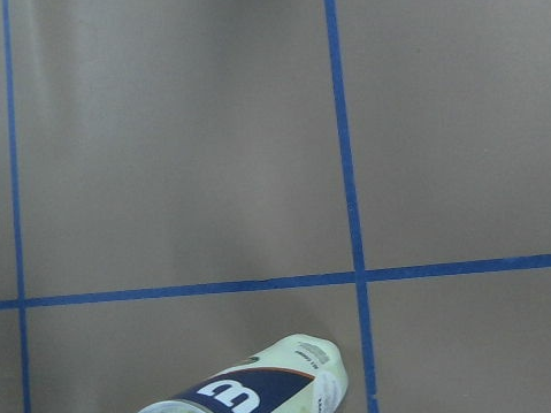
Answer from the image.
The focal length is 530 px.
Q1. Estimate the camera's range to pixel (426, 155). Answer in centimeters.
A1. 44.3 cm

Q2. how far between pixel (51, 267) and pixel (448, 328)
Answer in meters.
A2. 0.432 m

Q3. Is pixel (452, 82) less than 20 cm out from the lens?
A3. No

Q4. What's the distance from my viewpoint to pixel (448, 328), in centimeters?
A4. 43.1 cm

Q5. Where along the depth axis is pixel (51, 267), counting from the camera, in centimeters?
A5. 60.9 cm

